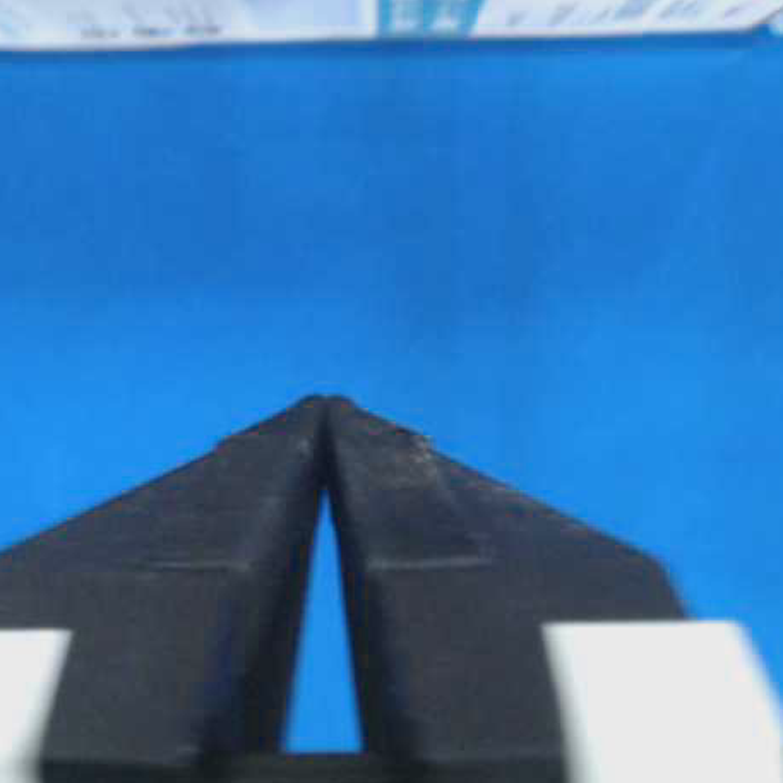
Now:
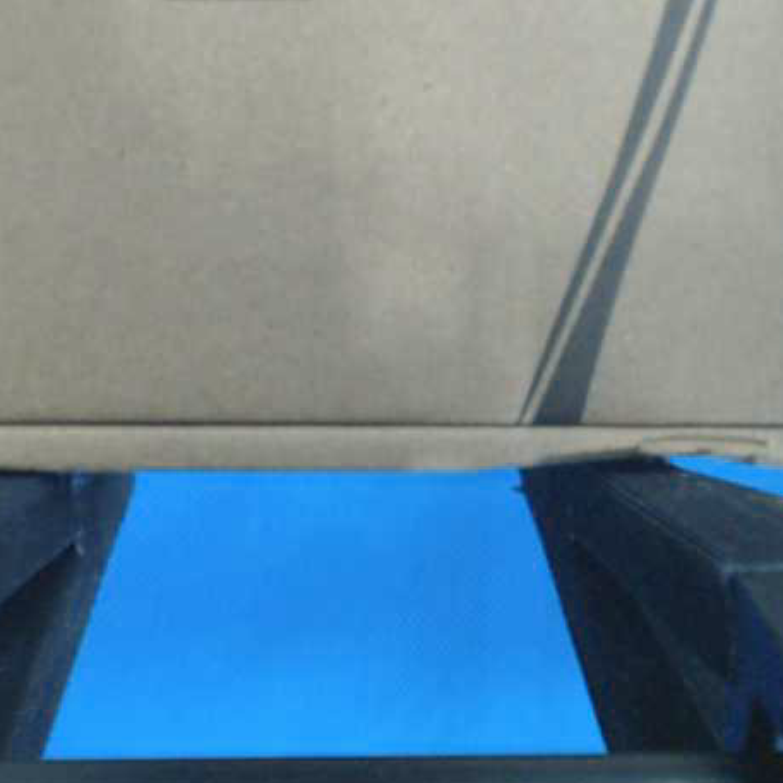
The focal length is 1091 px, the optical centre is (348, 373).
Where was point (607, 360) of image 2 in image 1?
out of view
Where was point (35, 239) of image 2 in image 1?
out of view
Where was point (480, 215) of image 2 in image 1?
out of view
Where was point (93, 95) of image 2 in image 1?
out of view
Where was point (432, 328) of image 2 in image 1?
out of view
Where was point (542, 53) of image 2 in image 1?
out of view
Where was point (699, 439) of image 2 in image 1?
out of view
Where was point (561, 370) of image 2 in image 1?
out of view
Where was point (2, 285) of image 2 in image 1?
out of view
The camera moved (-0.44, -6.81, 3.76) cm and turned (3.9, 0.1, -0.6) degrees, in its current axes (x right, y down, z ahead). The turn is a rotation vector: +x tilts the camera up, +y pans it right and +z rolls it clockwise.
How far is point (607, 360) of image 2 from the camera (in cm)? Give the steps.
In image 1: out of view, so can't triangulate
Estimated depth ~ 12.9 cm
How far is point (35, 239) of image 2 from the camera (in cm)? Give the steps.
In image 1: out of view, so can't triangulate
Estimated depth ~ 12.7 cm
